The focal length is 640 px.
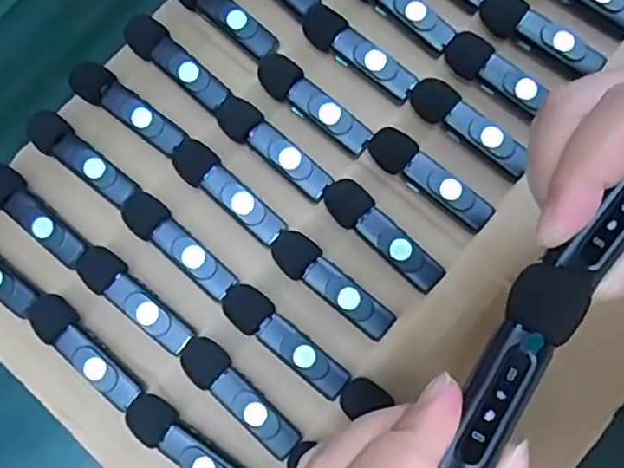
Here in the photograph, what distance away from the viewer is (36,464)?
0.290m

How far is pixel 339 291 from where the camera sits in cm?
28.8

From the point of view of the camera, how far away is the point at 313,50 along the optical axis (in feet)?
1.076

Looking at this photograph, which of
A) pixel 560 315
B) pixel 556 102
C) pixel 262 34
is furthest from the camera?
pixel 262 34

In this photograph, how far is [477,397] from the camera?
173 millimetres

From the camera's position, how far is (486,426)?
17.0 centimetres

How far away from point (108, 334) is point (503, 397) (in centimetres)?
19.5

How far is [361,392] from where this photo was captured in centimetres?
28.4

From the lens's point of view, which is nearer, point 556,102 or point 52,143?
point 556,102

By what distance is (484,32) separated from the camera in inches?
12.91

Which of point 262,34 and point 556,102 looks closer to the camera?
point 556,102

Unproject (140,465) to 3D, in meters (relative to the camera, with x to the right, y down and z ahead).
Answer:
(-0.076, 0.104, 0.280)

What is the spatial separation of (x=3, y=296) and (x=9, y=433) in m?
0.065

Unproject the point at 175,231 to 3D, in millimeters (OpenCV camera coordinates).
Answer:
(-64, -1, 296)

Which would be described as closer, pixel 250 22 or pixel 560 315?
pixel 560 315

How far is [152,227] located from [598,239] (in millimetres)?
193

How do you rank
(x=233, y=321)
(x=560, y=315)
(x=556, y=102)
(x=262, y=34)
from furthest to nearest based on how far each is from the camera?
(x=262, y=34) → (x=233, y=321) → (x=556, y=102) → (x=560, y=315)

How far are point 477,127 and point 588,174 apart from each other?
0.131 meters

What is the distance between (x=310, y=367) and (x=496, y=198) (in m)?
0.123

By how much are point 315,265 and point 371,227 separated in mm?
31

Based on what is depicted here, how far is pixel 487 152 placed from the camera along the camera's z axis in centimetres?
30.3

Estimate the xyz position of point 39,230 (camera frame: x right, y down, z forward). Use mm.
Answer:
(-128, -1, 292)

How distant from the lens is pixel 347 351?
29.9 cm
